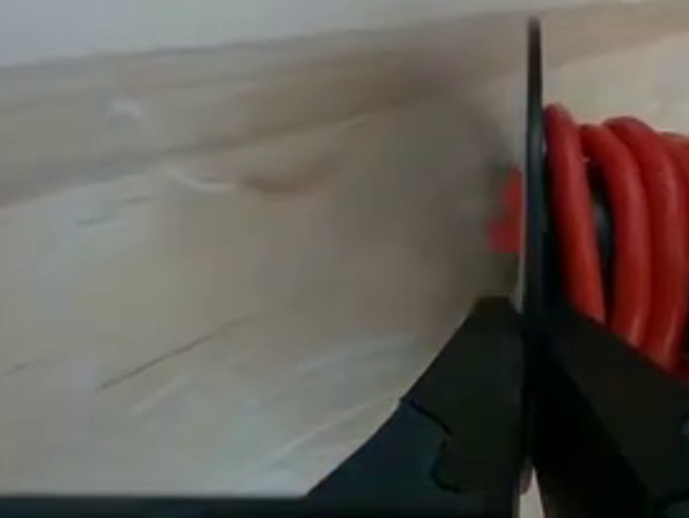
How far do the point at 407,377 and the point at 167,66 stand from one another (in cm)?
6.3

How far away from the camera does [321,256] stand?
0.407 ft

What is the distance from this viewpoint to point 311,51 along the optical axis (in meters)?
0.120

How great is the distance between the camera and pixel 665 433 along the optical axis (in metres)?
0.064

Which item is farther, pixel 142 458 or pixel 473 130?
pixel 473 130

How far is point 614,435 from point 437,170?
0.078m

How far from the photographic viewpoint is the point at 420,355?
138 millimetres

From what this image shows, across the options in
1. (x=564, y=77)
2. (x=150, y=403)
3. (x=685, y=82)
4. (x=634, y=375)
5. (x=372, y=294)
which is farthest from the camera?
(x=685, y=82)

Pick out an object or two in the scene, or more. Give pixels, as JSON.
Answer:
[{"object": "cords", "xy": [667, 261]}]

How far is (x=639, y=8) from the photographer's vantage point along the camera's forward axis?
170mm

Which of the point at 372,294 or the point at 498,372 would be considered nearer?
the point at 498,372

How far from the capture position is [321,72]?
0.121 meters

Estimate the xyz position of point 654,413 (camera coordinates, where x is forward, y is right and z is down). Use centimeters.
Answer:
(6.8, 2.6, 1.3)

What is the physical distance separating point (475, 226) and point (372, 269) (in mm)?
24

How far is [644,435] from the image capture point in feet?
0.212

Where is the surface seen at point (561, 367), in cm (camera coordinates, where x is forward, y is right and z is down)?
(7.8, 2.1, 1.0)

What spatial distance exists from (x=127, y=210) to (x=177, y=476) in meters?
0.036

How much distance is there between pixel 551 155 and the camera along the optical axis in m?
0.112
